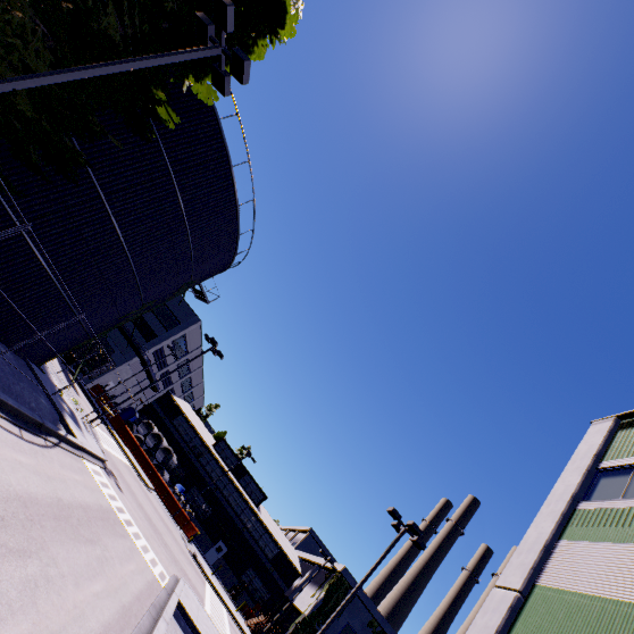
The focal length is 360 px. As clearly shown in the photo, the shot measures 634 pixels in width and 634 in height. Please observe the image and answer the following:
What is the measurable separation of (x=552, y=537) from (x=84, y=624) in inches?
461

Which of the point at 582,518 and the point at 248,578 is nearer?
the point at 582,518

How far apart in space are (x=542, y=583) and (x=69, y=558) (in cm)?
1161

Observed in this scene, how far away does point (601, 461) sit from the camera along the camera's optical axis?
11.8 m

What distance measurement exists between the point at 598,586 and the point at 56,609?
11132 mm

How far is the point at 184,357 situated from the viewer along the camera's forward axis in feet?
173

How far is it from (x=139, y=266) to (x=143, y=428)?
3542 cm

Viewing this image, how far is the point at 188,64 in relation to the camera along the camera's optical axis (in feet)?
42.0

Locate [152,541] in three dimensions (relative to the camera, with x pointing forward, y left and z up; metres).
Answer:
(18.83, 8.85, -12.08)

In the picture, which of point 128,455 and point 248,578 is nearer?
point 128,455

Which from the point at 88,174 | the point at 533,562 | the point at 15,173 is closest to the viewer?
the point at 533,562

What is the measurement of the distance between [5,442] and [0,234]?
554 cm

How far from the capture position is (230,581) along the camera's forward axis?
139ft

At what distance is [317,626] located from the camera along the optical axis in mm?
34742

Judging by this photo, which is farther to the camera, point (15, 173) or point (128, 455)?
point (128, 455)

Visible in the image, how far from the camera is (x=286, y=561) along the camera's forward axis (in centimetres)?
4475

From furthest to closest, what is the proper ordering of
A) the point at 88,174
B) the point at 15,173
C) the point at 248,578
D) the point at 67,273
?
1. the point at 248,578
2. the point at 67,273
3. the point at 88,174
4. the point at 15,173

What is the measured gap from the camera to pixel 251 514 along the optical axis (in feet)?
152

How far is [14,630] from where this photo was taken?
478 centimetres

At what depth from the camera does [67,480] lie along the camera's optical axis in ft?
38.3

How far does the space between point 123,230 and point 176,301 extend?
111ft

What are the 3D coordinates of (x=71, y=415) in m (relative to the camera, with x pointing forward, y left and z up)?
(18.45, 12.84, -5.15)

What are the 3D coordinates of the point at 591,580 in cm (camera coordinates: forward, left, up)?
(835, -637, -615)
